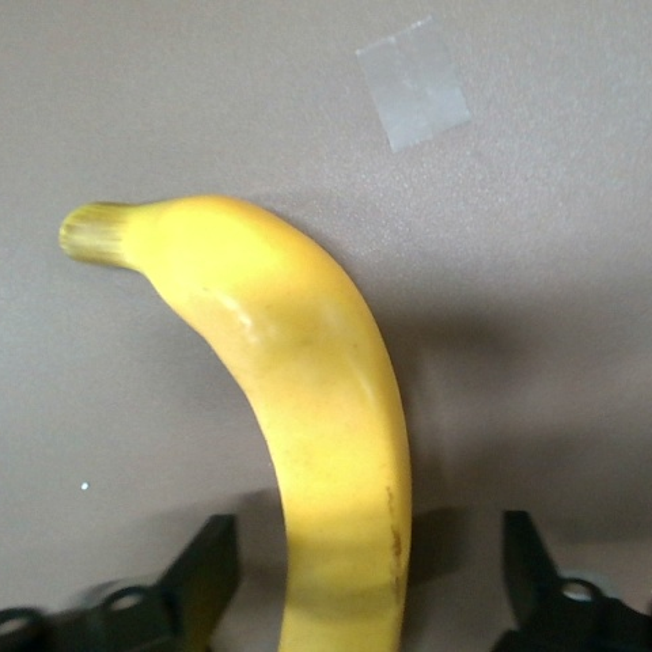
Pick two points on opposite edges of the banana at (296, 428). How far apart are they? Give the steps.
Actual span ≈ 12.6 cm
Endpoints: (173, 199), (402, 624)
Span in the image = √((402 - 173)² + (624 - 199)²) = 483 px
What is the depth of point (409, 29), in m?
0.142
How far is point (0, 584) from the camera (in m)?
0.179
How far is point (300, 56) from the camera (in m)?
0.145
